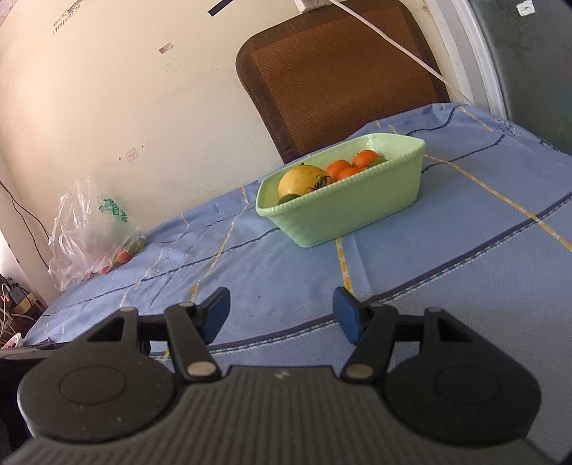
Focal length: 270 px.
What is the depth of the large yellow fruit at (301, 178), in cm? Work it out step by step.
Physical span: about 5.4 cm
Endpoints: (277, 189), (323, 170)
Apparent span = sqrt((323 - 277)^2 + (189 - 170)^2) = 50 px
Distance = focal length * physical span / apparent span = 270 * 5.4 / 50 = 29.2 cm
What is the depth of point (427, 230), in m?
0.19
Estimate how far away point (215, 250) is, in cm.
36.1
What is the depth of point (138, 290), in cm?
35.1
